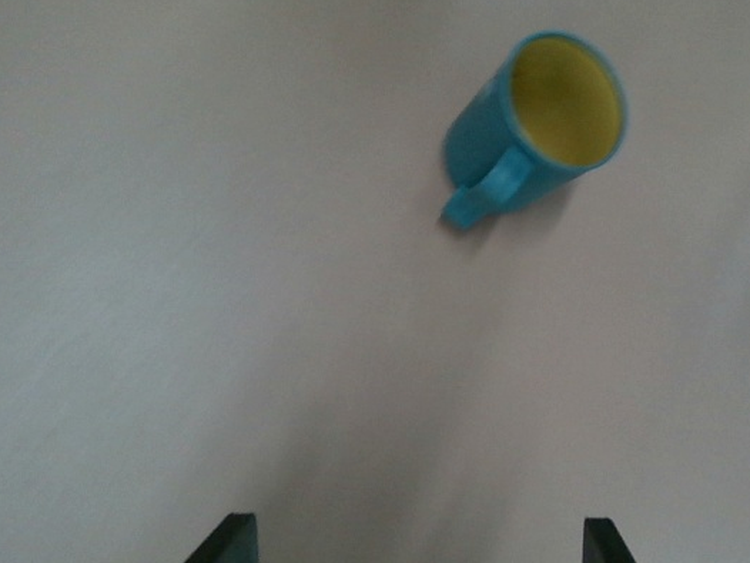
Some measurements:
The sideways direction that takes the gripper away from the cup is left.
In the image, the sideways direction away from the handle for the gripper is left.
Gripper direction (vertical, image) to get away from the cup: down.
